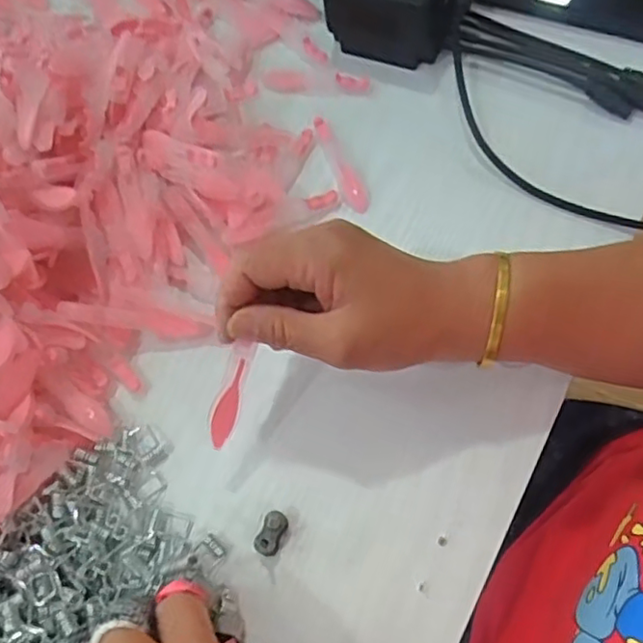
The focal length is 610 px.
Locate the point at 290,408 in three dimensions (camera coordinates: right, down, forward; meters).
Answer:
(-0.016, 0.052, 0.352)

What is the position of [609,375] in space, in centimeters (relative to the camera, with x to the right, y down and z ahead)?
(15.6, 3.0, 31.1)

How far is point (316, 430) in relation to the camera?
0.346 meters

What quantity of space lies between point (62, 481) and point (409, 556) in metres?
0.196

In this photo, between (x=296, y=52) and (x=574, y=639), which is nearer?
(x=574, y=639)

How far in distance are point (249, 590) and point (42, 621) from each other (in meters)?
0.099

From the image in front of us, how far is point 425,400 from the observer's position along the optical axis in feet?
1.128

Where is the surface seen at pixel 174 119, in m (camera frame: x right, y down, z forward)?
(-0.086, -0.118, 0.420)

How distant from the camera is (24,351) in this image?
1.155 feet

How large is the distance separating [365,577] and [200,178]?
258 millimetres

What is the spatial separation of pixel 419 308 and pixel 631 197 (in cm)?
27.6

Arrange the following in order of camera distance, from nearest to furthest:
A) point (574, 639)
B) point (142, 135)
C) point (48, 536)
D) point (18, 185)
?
point (574, 639)
point (48, 536)
point (18, 185)
point (142, 135)

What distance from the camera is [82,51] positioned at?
0.471 m

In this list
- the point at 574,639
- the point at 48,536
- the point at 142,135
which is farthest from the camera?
the point at 142,135

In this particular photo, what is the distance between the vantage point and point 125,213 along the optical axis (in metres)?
0.406

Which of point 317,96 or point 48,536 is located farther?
point 317,96

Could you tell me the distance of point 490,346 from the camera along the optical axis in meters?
0.300

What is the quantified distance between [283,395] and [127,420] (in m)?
0.097

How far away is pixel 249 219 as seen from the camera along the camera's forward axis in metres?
0.402

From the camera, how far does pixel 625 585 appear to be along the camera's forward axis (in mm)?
277

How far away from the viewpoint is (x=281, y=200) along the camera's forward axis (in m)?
0.407

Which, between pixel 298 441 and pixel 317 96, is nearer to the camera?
pixel 298 441

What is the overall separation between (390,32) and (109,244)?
23.7 cm
